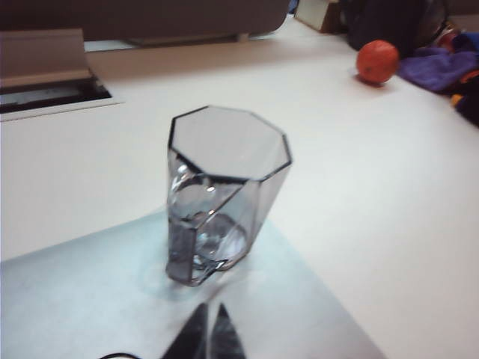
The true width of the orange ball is 8 centimeters.
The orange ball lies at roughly 62 centimeters from the camera.
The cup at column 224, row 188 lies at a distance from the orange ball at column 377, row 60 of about 54 centimeters.
